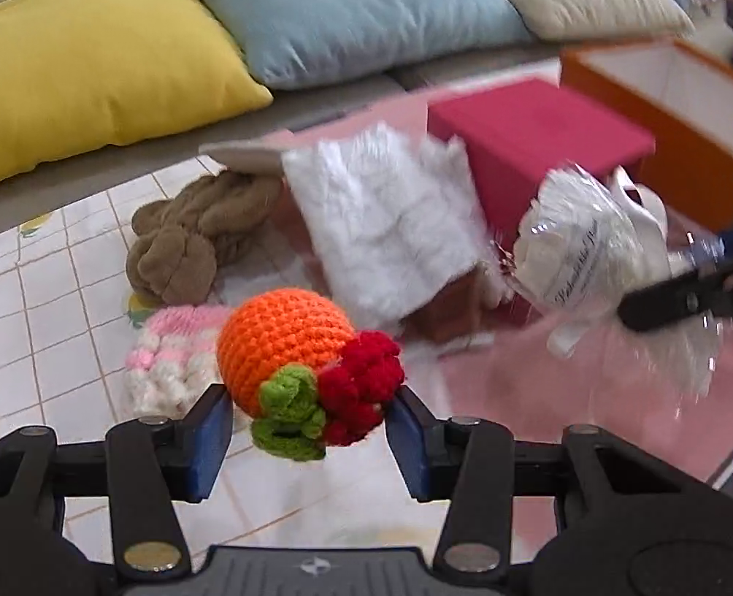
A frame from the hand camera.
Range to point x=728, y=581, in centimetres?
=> About 5.0 centimetres
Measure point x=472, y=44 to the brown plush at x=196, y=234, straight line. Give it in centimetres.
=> About 50.7 centimetres
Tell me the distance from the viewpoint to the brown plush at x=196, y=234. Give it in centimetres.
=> About 35.4 centimetres
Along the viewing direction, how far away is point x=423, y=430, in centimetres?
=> About 11.4 centimetres
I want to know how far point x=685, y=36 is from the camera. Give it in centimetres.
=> About 91.3 centimetres
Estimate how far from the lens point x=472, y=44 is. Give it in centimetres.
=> About 66.9 centimetres
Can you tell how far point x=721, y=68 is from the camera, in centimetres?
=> About 45.9 centimetres
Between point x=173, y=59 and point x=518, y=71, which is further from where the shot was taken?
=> Point x=518, y=71
